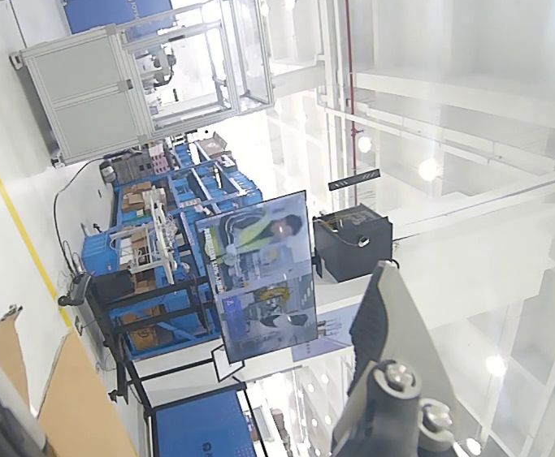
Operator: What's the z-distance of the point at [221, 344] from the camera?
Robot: 337.2 cm
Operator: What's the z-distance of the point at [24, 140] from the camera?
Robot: 243.2 cm
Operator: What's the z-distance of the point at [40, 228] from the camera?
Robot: 229.9 cm
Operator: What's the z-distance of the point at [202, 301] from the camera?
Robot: 307.3 cm
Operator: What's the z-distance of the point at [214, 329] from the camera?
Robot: 322.1 cm
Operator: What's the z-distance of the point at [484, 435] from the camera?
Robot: 553.4 cm
